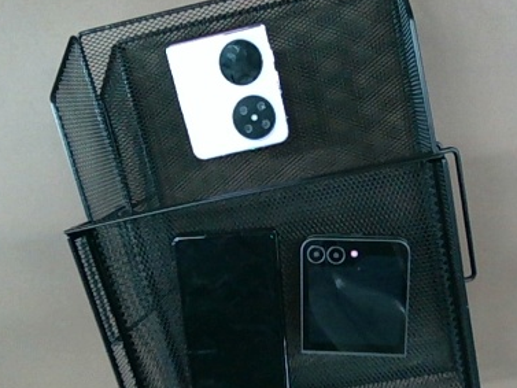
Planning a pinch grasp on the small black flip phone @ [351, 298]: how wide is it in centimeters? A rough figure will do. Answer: 7 centimetres
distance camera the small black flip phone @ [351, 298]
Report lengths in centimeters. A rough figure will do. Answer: 35 centimetres
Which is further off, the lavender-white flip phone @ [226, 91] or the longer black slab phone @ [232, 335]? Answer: the lavender-white flip phone
